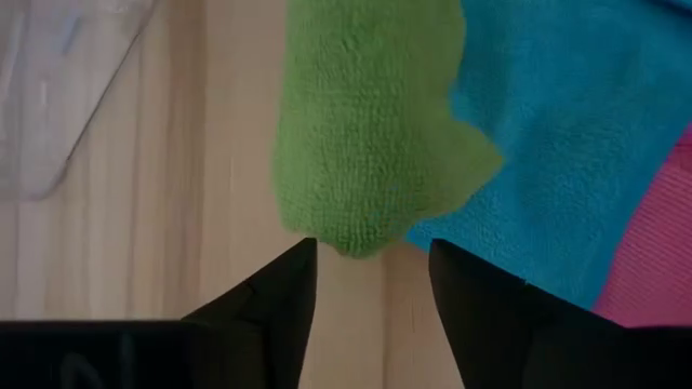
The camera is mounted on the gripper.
### Looking at the wrist camera feed, what's the up/down separation between the blue towel at pixel x=573, y=91 and the gripper's pointing line? No need to be exact. Say it as you would aloud.
up: five centimetres

### To aim at the green microfiber towel at pixel x=383, y=165, must I shift up or down in what my camera sees?
up

### Up or down, going by the wrist camera, to point the end effector at the pink towel at pixel x=644, y=298?
down

### Is the pink towel at pixel x=644, y=298 left or right of the gripper, and by how much? No need to be exact. Say it as you would aloud.
right: ten centimetres

